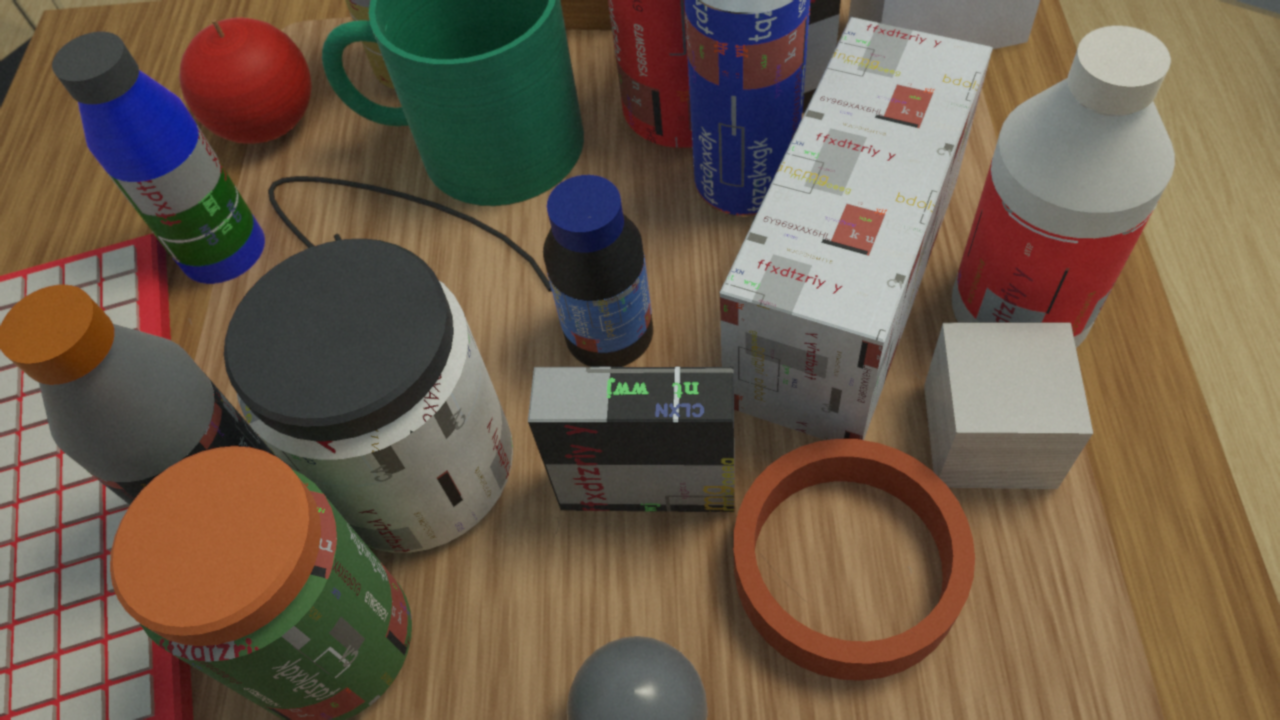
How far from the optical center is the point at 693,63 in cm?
44.5

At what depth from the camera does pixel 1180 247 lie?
132.5cm

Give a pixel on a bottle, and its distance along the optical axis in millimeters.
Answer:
[597, 273], 415 millimeters

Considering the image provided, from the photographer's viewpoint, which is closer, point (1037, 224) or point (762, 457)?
point (1037, 224)

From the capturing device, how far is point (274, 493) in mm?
322

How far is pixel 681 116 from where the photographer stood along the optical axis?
1.695 feet

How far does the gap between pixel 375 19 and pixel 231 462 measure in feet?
0.785

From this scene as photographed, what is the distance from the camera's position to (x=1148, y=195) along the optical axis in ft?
1.212

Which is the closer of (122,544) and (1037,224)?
(122,544)

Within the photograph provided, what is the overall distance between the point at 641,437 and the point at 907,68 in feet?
0.663

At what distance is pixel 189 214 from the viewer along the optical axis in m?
0.479

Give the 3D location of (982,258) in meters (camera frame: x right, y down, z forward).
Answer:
(0.144, -0.043, 0.427)

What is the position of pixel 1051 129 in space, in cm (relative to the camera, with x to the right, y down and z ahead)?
(15.0, -8.4, 36.8)

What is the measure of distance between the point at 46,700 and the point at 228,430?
0.437 ft

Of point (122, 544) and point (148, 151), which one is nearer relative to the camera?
point (122, 544)

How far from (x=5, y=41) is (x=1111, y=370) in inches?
76.04

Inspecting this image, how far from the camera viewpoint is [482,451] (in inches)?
15.94

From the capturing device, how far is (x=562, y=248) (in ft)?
1.356
